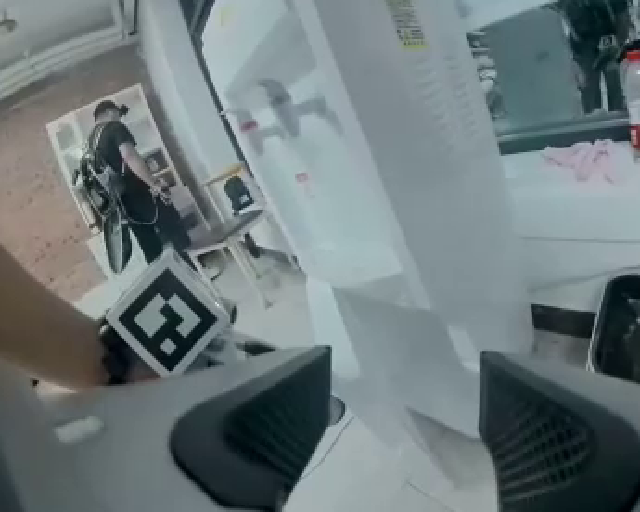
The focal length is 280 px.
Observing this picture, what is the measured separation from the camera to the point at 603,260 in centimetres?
36.5

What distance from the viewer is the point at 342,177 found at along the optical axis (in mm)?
345

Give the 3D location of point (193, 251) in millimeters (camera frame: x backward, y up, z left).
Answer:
(-1469, 15, 642)

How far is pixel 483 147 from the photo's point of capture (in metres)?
0.348

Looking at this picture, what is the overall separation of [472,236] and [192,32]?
8.741ft

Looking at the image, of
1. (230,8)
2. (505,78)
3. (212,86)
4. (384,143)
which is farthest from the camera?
(212,86)

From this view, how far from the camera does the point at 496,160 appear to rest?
1.223 feet

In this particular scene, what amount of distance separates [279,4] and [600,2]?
2.583 ft

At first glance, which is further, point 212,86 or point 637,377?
point 212,86

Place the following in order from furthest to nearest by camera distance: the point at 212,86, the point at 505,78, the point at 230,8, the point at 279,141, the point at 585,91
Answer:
1. the point at 212,86
2. the point at 505,78
3. the point at 585,91
4. the point at 279,141
5. the point at 230,8

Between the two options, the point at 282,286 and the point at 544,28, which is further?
the point at 282,286

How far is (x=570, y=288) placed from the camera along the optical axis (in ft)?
1.487

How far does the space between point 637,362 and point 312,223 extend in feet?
1.967

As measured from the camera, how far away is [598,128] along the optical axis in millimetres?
419

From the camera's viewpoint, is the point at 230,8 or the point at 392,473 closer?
the point at 230,8

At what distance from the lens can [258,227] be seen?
1938 millimetres

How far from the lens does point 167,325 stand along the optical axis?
20.2 centimetres

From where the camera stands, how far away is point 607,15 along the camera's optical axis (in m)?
0.302

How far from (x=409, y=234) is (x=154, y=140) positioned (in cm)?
326.9

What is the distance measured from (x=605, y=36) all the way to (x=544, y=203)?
538mm

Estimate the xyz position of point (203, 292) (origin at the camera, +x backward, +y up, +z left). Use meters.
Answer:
(-0.212, -0.027, 0.085)

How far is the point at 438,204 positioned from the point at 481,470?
0.524 metres

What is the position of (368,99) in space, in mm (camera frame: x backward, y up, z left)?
(-232, 143, -38)
